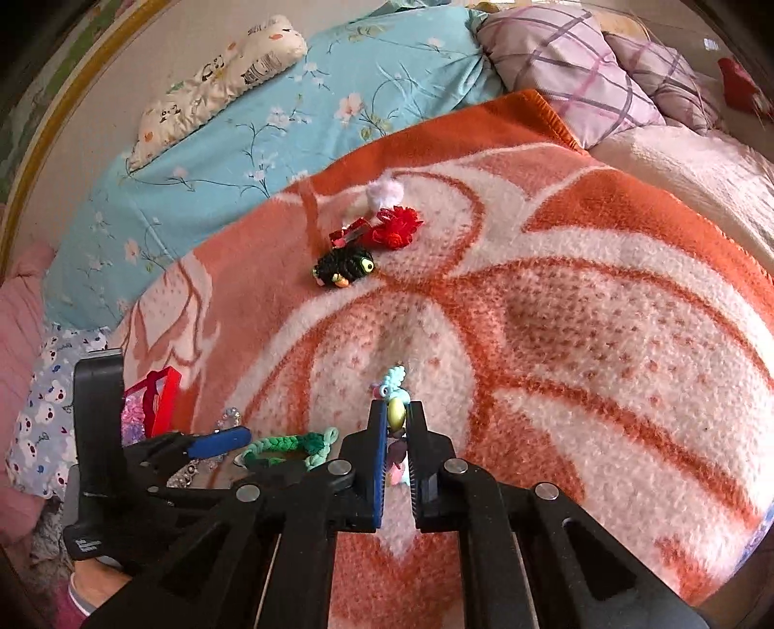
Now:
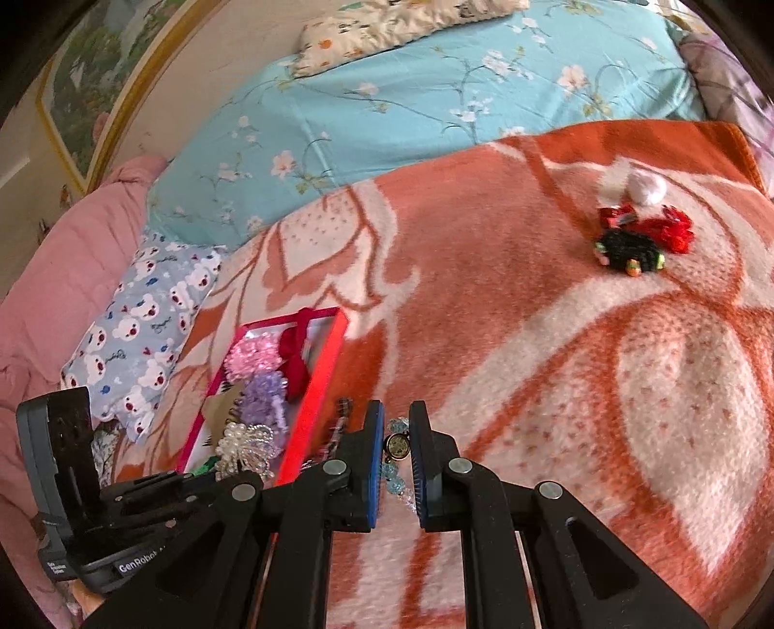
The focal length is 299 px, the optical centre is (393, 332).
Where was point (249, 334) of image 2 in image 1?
[127, 399]
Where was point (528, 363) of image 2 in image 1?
[257, 382]
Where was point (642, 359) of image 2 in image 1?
[331, 359]
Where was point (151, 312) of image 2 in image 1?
[60, 396]
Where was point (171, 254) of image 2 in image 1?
[66, 341]
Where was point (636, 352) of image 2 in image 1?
[328, 355]
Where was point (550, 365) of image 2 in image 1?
[267, 380]
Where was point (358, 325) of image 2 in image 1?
[189, 377]
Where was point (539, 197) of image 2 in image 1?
[300, 235]
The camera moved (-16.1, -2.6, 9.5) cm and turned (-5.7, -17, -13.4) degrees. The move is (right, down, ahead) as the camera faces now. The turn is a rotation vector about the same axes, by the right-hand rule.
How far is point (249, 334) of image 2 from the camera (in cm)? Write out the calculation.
Same point in image 1: (127, 399)
Lens distortion: too large to triangulate
Depth by eye ≈ 46.1 cm
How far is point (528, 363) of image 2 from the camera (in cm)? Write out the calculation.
Same point in image 1: (257, 382)
Lens distortion: too large to triangulate
Depth by eye ≈ 21.7 cm
